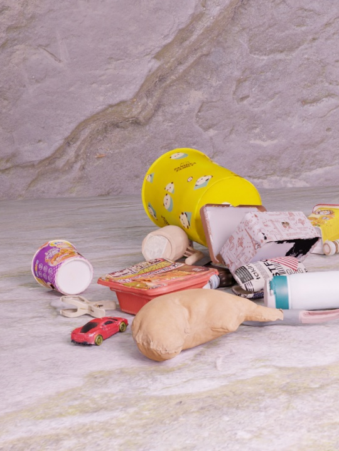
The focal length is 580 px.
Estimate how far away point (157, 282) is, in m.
1.019
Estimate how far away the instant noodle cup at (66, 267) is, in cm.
122.1
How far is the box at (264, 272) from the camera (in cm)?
112.1
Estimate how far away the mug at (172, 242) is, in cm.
130.3
